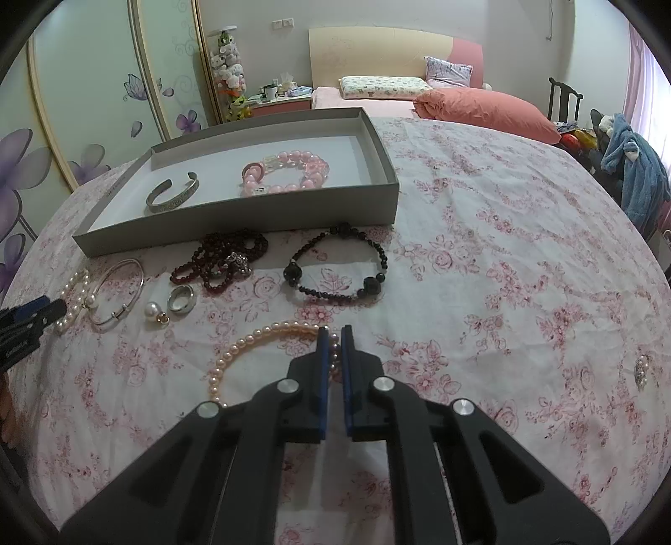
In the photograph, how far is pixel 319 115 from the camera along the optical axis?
0.29 m

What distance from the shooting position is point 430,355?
0.12 meters

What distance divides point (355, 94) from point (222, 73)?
1.06 metres

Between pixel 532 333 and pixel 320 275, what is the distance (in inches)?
5.45

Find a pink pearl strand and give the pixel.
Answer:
(250, 339)

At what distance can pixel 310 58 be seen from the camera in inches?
59.07

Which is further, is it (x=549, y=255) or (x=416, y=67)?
(x=416, y=67)

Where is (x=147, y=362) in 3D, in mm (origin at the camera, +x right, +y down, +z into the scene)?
(-115, 55, 122)

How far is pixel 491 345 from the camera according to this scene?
0.388ft

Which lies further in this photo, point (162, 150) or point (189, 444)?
point (162, 150)

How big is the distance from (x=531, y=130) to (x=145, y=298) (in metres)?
1.44

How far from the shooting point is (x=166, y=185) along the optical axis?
9.78 inches

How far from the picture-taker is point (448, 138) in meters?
0.29

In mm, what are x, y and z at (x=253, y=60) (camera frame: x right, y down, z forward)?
(-662, -1749, 1495)

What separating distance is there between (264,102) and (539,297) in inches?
81.02

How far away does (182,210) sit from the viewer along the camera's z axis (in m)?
0.16

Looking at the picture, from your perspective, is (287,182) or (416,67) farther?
(416,67)

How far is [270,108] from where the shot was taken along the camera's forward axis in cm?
160.2
